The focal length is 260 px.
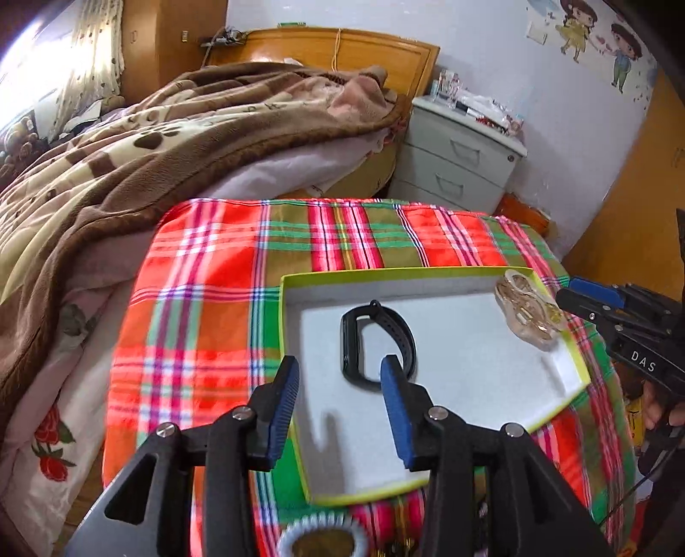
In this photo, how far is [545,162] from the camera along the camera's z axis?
84.0 centimetres

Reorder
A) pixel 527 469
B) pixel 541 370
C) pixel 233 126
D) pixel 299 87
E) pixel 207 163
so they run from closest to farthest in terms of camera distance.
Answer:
1. pixel 527 469
2. pixel 541 370
3. pixel 207 163
4. pixel 233 126
5. pixel 299 87

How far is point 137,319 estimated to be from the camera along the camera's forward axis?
0.171m

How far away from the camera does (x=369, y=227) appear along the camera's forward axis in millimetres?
278

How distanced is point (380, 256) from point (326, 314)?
0.085 meters

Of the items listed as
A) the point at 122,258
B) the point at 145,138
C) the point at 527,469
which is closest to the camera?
the point at 527,469

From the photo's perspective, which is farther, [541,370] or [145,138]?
[145,138]

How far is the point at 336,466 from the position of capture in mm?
138

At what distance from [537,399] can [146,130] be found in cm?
99.6

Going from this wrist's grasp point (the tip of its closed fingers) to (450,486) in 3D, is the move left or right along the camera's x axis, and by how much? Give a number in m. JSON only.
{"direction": "right", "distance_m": 0.028}

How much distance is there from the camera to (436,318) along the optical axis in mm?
219

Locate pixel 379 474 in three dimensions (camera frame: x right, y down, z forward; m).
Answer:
(0.026, 0.113, 0.137)

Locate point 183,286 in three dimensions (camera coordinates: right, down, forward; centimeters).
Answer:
(-13.0, -0.7, 19.4)

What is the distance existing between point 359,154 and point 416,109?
0.311 meters

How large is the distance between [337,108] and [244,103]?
1.080 feet

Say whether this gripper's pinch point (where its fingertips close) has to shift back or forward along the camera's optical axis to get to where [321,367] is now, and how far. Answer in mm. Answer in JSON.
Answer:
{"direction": "forward", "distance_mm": 49}

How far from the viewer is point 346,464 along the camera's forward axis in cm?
14.0

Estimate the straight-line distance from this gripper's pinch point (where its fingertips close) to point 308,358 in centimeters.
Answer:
5.7

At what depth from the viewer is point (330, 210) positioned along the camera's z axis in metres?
0.290

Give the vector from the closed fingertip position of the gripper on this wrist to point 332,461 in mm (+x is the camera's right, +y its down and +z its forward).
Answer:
(-3, 68, 9)

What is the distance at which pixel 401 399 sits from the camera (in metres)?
0.088

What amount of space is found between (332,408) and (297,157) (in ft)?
1.439

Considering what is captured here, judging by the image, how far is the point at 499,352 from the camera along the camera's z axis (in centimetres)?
20.7

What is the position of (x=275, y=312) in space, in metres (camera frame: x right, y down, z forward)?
(-0.049, 0.014, 0.201)

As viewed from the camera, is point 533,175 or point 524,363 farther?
point 533,175

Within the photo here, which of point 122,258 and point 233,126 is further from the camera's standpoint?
point 233,126

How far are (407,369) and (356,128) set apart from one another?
1.788 ft
